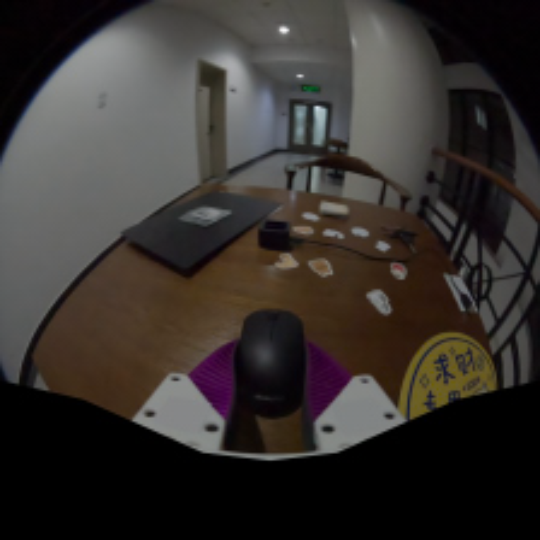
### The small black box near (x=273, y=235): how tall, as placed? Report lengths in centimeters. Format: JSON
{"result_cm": 3.0}

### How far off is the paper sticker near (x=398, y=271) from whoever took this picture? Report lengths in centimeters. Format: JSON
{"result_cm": 31.0}

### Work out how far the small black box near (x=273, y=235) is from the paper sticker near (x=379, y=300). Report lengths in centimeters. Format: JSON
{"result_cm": 19.0}

